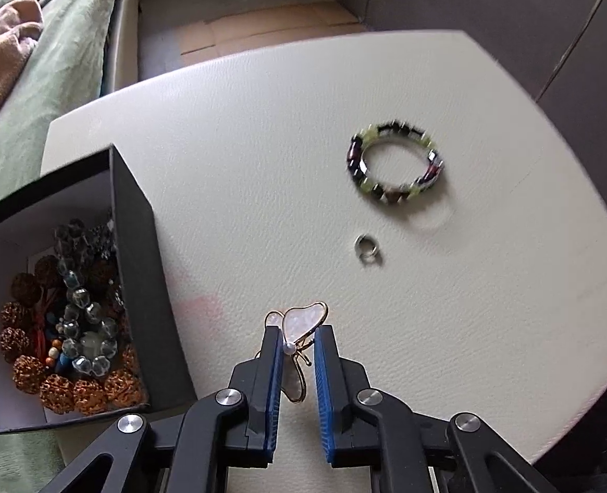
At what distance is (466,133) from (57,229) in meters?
0.270

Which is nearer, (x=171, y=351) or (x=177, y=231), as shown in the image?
(x=171, y=351)

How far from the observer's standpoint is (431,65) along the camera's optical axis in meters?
0.239

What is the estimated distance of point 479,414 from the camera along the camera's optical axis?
13.4 cm

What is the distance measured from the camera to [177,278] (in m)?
0.159

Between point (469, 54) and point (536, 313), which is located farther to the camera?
point (469, 54)

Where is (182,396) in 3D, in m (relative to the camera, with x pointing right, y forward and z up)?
(-0.051, 0.118, -0.063)

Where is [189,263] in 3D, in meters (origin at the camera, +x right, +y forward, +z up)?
(-0.061, 0.163, -0.009)

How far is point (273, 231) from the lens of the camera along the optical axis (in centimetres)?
17.2

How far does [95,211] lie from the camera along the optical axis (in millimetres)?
146

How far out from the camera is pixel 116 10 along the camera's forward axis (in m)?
0.608

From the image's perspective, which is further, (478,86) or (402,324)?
(478,86)

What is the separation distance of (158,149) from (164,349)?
5.36 inches

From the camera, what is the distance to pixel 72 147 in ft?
0.630

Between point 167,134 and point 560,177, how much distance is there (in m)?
0.306

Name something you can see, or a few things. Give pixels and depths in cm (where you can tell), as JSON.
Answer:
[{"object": "small silver ring", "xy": [367, 250]}, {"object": "pale tabletop", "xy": [273, 203], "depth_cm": 17.9}, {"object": "black box", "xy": [137, 265], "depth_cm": 11.8}, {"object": "butterfly brooch", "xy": [300, 330], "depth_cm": 12.8}, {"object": "green bed", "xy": [49, 47]}, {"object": "bead bracelet", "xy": [395, 172]}]

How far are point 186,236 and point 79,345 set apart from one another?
8.3 cm

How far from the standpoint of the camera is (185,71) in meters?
0.225
